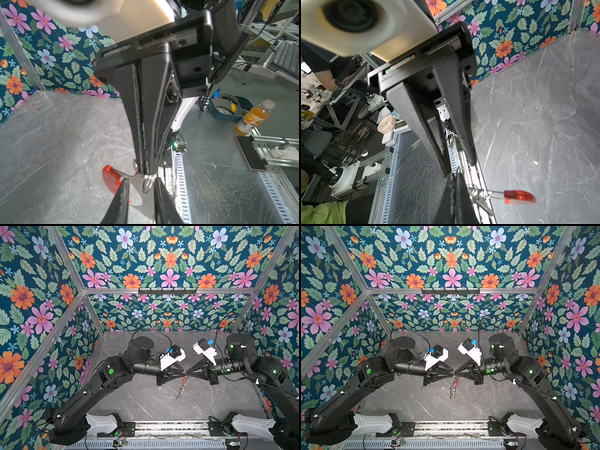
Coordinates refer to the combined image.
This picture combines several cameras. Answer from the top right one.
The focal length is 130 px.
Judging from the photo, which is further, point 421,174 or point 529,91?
point 421,174

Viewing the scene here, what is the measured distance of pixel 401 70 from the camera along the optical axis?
0.351ft

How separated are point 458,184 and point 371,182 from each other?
89.9 cm

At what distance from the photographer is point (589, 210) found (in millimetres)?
315

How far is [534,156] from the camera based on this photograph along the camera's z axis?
434 millimetres

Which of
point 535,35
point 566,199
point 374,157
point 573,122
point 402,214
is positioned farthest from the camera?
point 374,157

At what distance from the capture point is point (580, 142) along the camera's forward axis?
1.286 ft

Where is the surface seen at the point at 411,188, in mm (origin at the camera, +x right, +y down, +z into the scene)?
(-180, 334, 607)

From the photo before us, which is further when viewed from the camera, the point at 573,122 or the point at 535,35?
the point at 535,35

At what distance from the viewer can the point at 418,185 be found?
1.952 ft

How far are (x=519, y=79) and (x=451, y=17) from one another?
0.438 metres

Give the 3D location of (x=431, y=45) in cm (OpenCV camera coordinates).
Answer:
(-1.6, -5.4, 10.8)

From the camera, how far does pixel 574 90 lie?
0.477 metres

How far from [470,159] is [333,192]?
1.088 m

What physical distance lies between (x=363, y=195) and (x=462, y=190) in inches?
38.07

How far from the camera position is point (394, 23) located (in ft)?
0.183

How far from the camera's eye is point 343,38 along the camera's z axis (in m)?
0.053

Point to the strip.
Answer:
(519, 197)
